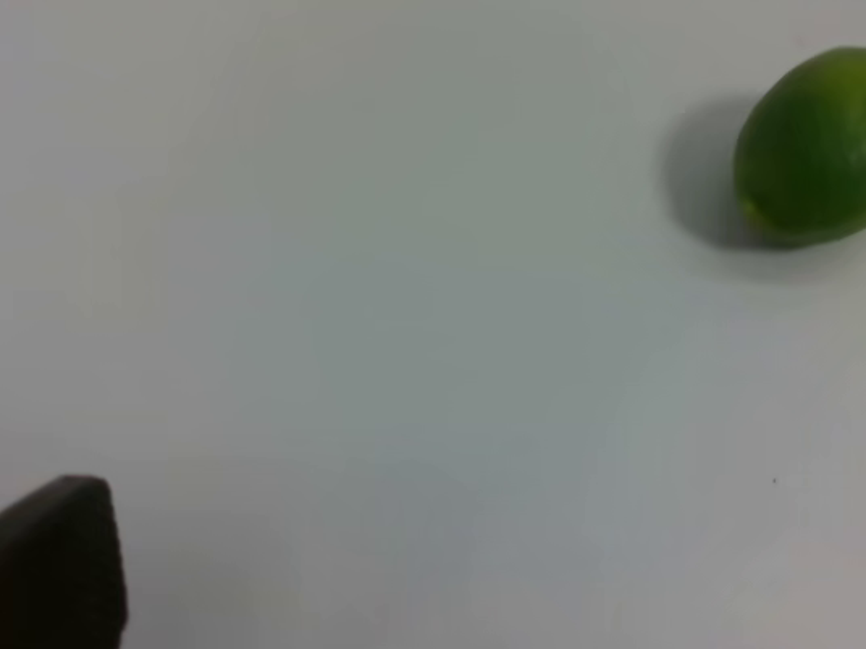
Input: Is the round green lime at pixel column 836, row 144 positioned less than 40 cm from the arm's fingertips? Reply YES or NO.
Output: YES.
